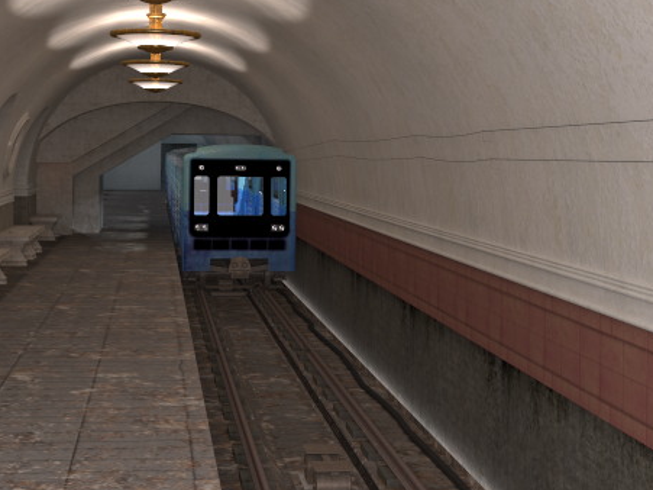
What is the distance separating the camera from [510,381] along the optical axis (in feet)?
35.5

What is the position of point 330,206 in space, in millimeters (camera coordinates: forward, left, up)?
(20912, -71, 630)

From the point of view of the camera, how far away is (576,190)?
8.56 meters

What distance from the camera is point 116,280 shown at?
19625mm

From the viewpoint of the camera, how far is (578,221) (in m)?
8.64

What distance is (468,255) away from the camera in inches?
463

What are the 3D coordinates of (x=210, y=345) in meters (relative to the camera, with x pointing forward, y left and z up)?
(19.49, 1.75, -1.51)

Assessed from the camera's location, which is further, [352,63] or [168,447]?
[352,63]

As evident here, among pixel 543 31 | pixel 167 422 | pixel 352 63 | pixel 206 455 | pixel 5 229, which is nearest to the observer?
pixel 543 31

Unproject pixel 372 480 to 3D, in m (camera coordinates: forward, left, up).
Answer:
(12.16, -0.43, -2.19)

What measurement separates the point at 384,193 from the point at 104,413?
6.92 meters

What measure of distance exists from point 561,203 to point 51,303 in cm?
927

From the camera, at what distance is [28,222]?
91.5 ft

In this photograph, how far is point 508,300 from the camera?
10.5 meters

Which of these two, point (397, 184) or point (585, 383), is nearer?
point (585, 383)

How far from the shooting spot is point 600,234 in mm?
8238

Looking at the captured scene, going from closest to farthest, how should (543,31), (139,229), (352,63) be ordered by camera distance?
(543,31), (352,63), (139,229)

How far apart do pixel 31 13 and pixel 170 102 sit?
14.0 m

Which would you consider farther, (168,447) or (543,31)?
(168,447)

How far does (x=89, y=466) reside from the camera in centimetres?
814

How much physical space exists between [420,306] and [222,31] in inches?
295

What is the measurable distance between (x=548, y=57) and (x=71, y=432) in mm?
4166

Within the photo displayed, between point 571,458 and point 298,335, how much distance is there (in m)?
10.8
